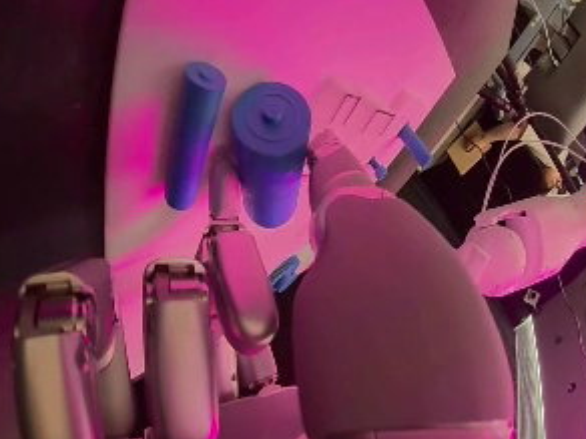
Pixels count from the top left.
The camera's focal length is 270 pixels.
> Work out how long the longer blue peg is. Answer in centimeters. Answer in JSON.
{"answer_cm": 5.0}
> I need to know which of the longer blue peg and the short blue cylinder is farther from the camera. Answer in JSON.
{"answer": "short blue cylinder"}
